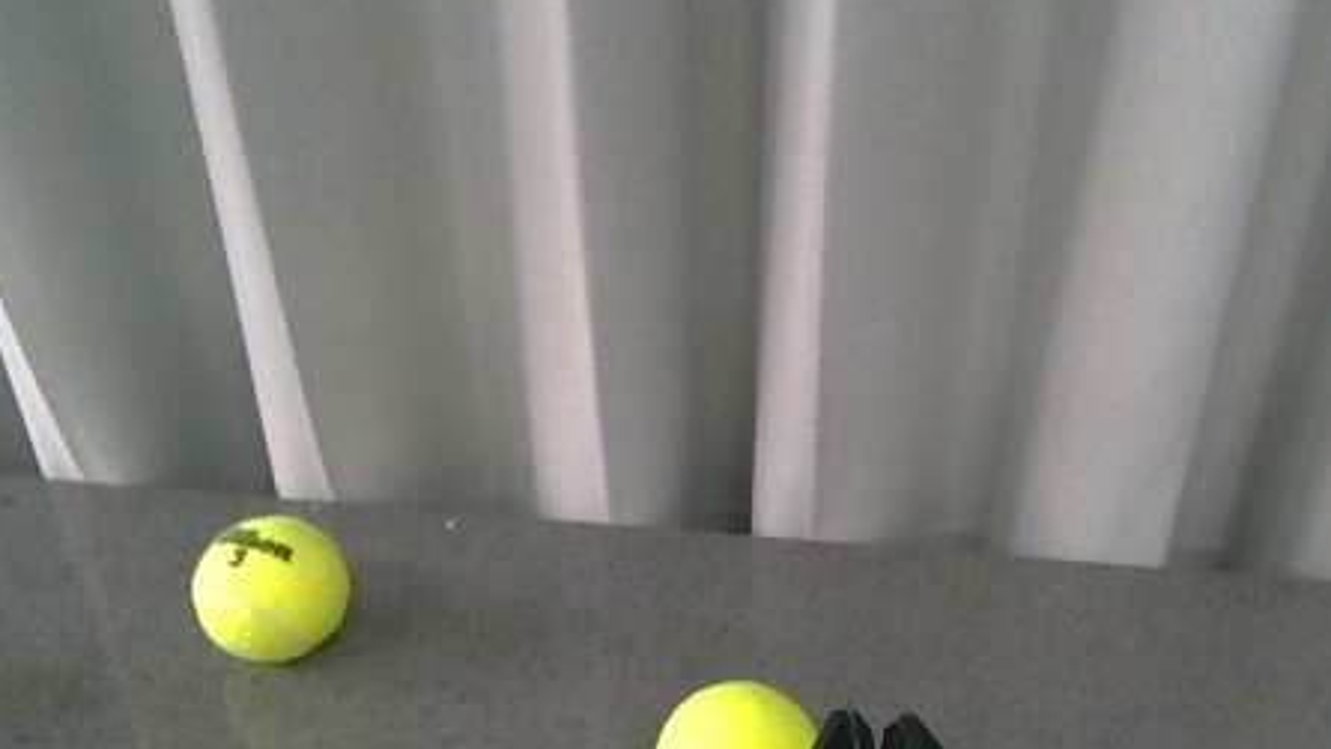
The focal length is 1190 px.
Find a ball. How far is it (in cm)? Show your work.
Position in the image: (270, 577)
Endpoints: (192, 589), (347, 589)
Size in pixels = 347 - 192 = 155 px
Real size ~ 6.7 cm
Distance from the camera = focal length * real size / size in pixels = 1190 * 6.7 / 155 = 51.4 cm
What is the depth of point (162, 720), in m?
0.53
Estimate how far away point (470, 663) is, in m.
0.57
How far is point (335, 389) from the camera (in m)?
0.65
